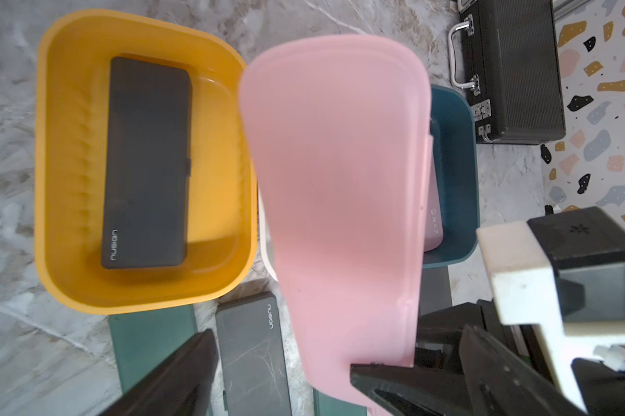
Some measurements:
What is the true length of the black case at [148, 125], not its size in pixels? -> Approx. 7.5 inches.
